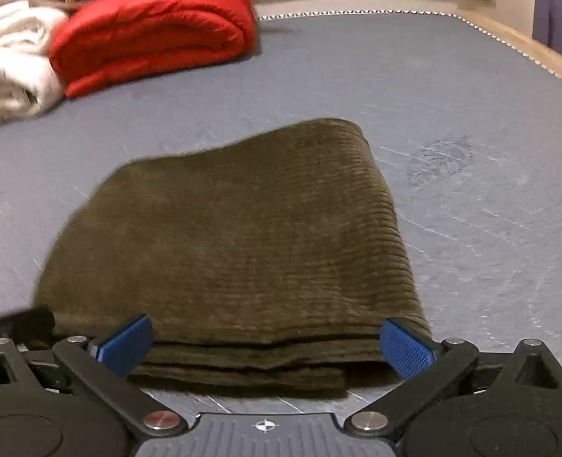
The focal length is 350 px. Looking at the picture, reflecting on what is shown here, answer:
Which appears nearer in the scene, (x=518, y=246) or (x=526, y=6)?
(x=518, y=246)

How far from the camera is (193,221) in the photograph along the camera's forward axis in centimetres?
31.1

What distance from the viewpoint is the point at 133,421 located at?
2.16 inches

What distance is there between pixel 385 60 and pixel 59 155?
76.5cm

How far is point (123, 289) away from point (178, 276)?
0.046 meters

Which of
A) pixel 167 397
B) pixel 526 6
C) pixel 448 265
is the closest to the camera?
pixel 167 397

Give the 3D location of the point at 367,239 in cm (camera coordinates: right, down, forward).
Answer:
(6.6, 0.8, 26.4)

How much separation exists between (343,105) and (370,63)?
260mm

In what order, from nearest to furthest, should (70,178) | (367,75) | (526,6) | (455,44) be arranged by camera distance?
(70,178), (367,75), (455,44), (526,6)

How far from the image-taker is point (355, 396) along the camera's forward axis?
0.758 feet

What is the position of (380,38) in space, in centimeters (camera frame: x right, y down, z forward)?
(29.9, -56.0, 90.1)

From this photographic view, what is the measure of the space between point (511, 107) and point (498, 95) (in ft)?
0.170

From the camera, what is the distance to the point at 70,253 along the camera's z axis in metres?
0.288

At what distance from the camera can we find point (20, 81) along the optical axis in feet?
2.515

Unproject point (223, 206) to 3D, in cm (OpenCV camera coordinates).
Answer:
(-5.3, -2.0, 32.0)

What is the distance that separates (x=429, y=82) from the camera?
2.080 feet

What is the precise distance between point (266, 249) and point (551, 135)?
0.544 metres

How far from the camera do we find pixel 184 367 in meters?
0.224

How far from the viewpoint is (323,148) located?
13.36 inches

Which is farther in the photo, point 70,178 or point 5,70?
point 5,70

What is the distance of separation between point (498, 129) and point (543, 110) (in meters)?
0.188

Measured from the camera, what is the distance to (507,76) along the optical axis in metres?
0.657

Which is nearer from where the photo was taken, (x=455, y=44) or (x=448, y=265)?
(x=448, y=265)
